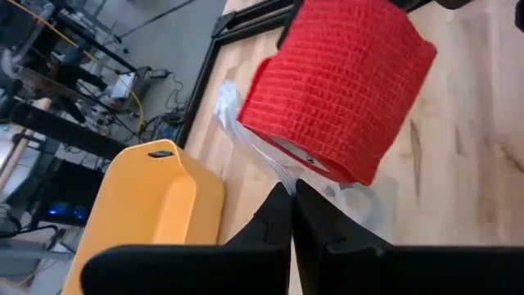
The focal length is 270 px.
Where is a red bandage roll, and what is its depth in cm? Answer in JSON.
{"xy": [336, 87], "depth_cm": 8.2}
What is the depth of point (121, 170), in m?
0.45
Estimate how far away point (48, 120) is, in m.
1.57
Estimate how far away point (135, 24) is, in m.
4.12
